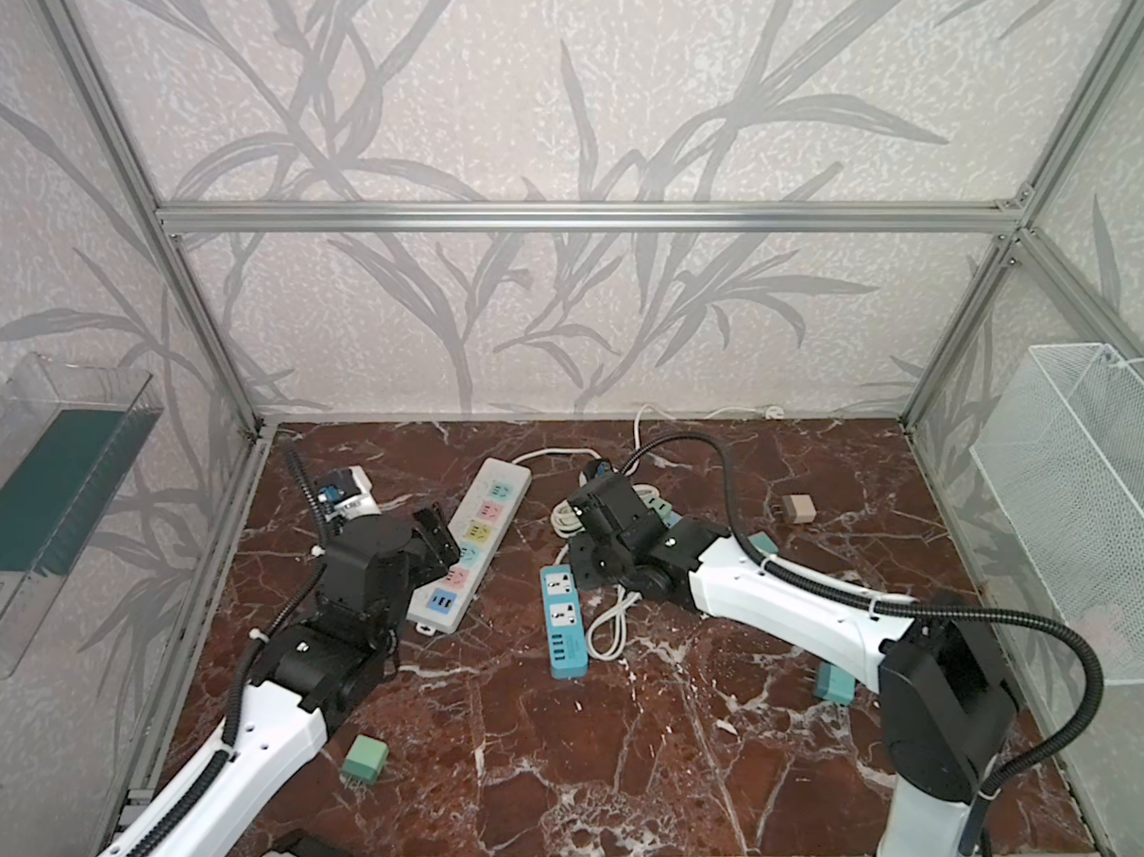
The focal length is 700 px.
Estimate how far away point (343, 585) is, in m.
0.565
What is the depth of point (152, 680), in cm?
99.1
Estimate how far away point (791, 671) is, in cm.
94.7
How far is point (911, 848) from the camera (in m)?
0.612
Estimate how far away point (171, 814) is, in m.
0.445
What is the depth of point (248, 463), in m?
1.236
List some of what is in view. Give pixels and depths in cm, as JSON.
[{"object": "green adapter", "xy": [366, 760], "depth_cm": 84.7}, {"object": "pink adapter", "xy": [800, 510], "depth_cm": 109.7}]
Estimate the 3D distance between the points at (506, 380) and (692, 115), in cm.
51.9
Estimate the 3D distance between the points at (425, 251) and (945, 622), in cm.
83.9
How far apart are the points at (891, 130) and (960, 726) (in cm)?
77.2
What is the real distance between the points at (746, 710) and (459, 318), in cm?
73.3
